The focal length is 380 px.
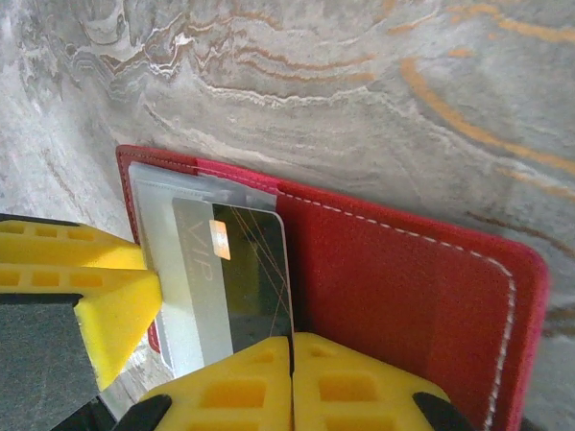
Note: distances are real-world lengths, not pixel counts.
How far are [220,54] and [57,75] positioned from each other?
166 millimetres

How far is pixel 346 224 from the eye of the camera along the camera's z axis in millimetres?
82

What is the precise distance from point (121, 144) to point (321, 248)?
0.124 m

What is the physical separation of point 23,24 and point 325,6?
10.05 inches

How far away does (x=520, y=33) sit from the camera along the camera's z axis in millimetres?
54

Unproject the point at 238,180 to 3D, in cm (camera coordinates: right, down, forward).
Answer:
(-1.4, -1.0, 10.8)

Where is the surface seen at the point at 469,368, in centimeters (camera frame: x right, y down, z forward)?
(3.4, 2.8, 6.9)

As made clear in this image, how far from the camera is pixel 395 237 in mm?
74

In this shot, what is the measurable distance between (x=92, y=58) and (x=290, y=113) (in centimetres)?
13.0

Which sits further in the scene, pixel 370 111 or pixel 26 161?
pixel 26 161

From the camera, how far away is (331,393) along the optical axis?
0.238 ft

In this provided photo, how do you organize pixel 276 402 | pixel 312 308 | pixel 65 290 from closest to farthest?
pixel 276 402
pixel 312 308
pixel 65 290

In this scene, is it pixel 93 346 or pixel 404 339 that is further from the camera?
pixel 93 346

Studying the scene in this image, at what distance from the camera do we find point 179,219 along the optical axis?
0.123 meters

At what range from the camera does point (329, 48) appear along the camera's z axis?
78mm

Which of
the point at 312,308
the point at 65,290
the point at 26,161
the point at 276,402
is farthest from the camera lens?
the point at 26,161

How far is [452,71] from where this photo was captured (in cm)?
6.2

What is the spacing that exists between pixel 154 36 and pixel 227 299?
92 mm

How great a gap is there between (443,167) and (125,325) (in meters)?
0.116

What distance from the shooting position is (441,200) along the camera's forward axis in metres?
0.069

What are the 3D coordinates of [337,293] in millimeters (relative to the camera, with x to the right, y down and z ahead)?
(12, 18, 88)

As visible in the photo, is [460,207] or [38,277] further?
[38,277]

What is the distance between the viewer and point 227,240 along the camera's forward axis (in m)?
0.106
